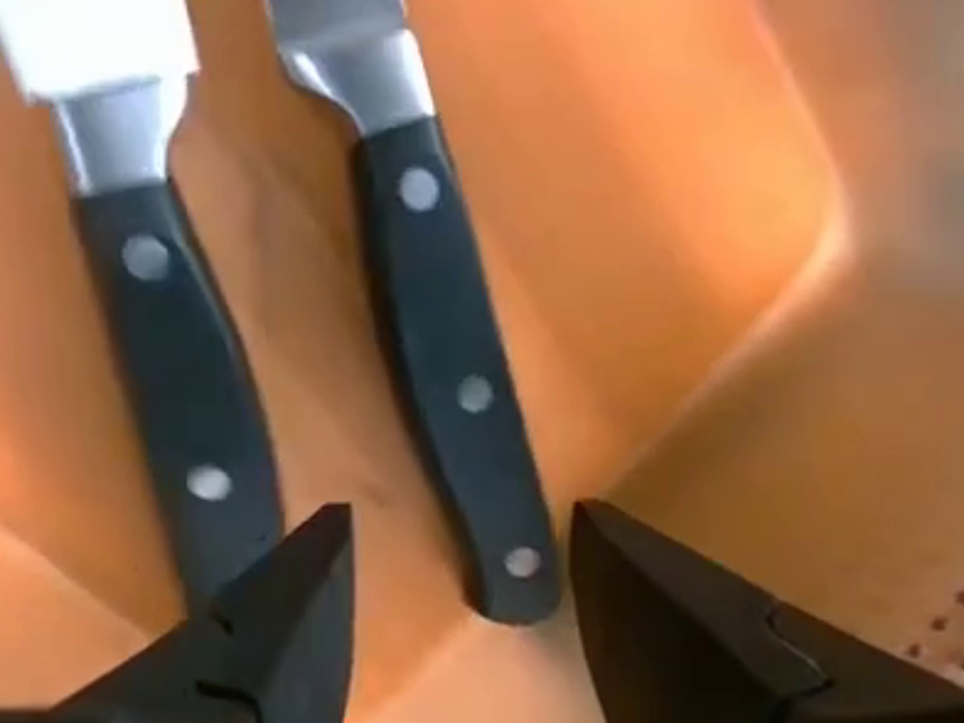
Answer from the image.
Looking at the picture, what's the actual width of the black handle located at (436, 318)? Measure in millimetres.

20 mm

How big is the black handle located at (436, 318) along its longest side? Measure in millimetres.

97 mm

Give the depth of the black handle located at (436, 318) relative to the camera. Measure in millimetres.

137 mm

